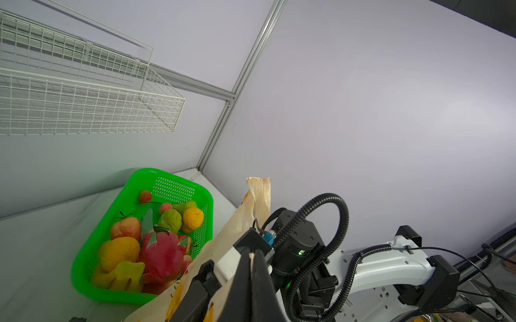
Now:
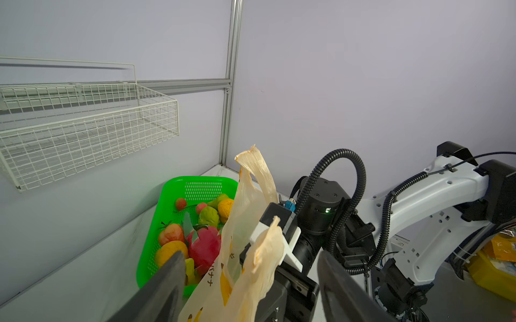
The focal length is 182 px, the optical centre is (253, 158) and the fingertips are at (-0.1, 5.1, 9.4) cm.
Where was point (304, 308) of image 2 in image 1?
out of view
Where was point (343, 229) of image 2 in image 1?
[309, 275]
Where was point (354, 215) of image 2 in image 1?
[323, 264]
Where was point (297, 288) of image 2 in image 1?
out of view
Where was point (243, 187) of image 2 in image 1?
[242, 211]
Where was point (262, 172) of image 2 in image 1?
[263, 203]
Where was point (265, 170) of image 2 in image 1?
[267, 203]
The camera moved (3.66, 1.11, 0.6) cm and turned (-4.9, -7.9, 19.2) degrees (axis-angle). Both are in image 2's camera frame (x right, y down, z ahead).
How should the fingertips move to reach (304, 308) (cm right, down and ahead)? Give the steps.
In image 1: out of view, so can't triangulate
Depth by eye ~ 20.9 cm
Right of the camera ~ 5.9 cm
Down from the camera ~ 16.2 cm
From the fingertips = (right, down, depth) - fingertips = (5.9, 16.2, 20.9) - (-0.1, 5.1, 9.4) = (6.0, 11.1, 11.5) cm
Between the fingers? no
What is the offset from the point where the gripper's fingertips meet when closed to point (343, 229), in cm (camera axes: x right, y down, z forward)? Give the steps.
In image 1: (309, 275)
Lens distortion: small, but non-square pixels can throw off triangulation
Depth by eye ~ 29.0 cm
Right of the camera ~ 14.4 cm
Down from the camera ~ 10.5 cm
From the fingertips = (right, down, depth) - fingertips = (14.4, 10.5, 29.0) - (-0.1, 5.1, 9.4) = (14.5, 5.4, 19.6) cm
Between the fingers? no
